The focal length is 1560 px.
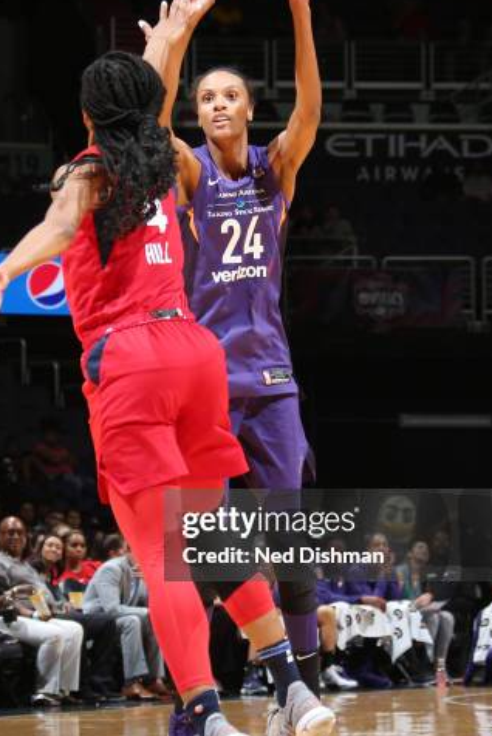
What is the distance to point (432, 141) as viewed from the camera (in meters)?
20.1

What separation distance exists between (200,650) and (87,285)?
114 cm

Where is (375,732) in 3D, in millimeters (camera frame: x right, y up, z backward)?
(694, -1957, -8383)

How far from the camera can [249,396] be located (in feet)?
18.4

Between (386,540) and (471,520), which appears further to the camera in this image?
(471,520)

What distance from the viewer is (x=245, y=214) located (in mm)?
5714

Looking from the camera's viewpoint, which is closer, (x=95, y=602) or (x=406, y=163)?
(x=95, y=602)

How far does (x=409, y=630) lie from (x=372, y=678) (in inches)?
24.5

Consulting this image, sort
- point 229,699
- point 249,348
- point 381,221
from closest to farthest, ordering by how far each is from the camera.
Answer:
point 249,348
point 229,699
point 381,221

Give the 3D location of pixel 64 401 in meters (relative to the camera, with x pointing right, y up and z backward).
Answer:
(-2.22, -0.41, -19.03)

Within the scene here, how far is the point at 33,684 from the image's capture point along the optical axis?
11672 millimetres

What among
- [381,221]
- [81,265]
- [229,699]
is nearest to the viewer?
[81,265]

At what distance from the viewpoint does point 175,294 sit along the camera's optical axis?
4727mm

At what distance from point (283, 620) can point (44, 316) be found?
12.7 metres

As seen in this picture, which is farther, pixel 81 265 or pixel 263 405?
pixel 263 405

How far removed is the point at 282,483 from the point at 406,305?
12.3 metres

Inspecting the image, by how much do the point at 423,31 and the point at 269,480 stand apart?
16599 mm

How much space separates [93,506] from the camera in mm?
16748

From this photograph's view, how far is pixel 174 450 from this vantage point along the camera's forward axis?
4.52 metres

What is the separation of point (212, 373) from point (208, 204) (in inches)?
47.9

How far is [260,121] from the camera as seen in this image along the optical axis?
19.3 m

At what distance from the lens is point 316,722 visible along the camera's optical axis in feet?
15.4

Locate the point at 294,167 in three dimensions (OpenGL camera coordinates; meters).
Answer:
(0.18, 0.75, -5.87)
